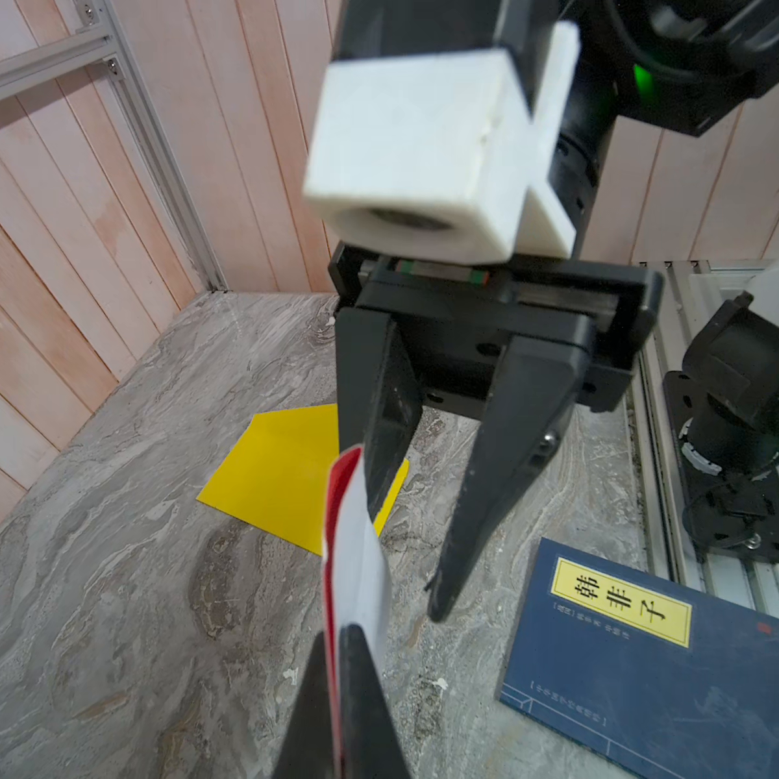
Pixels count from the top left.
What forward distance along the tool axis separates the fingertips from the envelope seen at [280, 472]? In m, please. Looks like 0.364 meters.
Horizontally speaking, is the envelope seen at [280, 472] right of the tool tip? no
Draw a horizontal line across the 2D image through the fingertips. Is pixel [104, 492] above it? Yes.
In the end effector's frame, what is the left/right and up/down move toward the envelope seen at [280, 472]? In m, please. It's 0.063 meters left and 0.212 meters down in the gripper's frame.
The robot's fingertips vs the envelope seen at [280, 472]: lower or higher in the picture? The robot's fingertips are lower in the picture.
